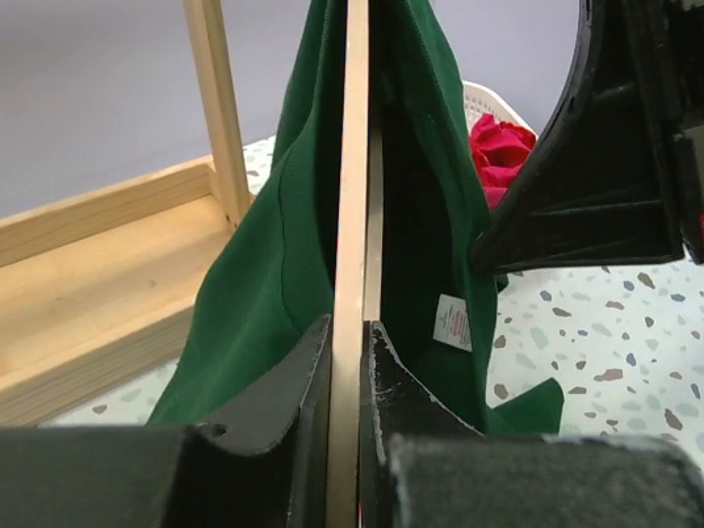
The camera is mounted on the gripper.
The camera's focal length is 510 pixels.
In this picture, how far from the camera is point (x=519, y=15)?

80.5 cm

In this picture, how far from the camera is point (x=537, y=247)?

19.0 cm

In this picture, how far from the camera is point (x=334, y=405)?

11.4 cm

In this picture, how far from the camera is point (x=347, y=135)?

14.7 cm

